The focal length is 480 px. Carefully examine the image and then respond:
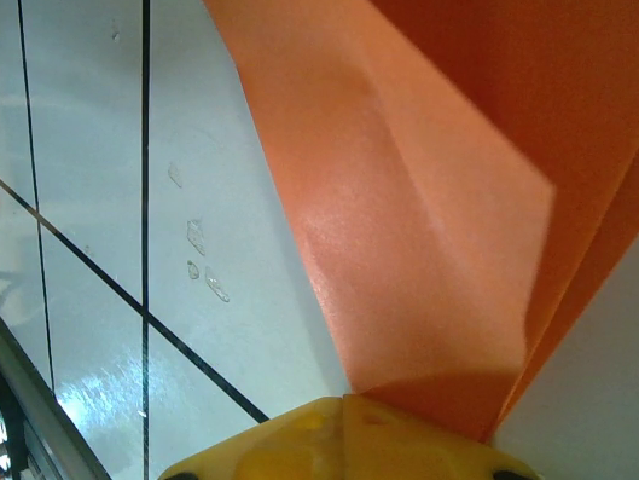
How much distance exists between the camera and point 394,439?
7.1 cm

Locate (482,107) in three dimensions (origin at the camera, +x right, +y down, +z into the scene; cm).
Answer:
(2.2, -1.8, 6.3)

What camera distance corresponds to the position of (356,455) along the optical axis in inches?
2.63

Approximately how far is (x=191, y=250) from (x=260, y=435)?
0.064 metres

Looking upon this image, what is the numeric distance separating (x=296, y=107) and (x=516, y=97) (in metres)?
0.041

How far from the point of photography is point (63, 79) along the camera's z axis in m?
0.168

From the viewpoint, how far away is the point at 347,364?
3.59 inches

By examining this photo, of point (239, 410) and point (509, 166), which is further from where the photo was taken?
point (239, 410)

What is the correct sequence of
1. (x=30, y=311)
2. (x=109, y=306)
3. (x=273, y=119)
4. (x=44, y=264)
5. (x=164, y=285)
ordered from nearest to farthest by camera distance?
(x=273, y=119) < (x=164, y=285) < (x=109, y=306) < (x=44, y=264) < (x=30, y=311)

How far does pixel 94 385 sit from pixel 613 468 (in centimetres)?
19.8

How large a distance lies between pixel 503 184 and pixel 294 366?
0.062 meters

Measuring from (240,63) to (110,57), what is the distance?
0.065 metres

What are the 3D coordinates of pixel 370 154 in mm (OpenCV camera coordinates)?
(8, -14, 77)

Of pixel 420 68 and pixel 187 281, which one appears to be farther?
pixel 187 281

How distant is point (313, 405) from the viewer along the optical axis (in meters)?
0.084

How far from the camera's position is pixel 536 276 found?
0.062 m

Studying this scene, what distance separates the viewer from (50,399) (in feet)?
0.954

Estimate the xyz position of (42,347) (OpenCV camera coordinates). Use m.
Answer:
(-0.144, 0.056, 0.250)

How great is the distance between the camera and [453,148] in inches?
2.63

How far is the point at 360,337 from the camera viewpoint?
8.7 centimetres

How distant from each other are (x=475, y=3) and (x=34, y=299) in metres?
0.256

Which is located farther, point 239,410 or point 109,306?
point 109,306

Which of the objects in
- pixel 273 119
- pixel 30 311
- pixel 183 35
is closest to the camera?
pixel 273 119
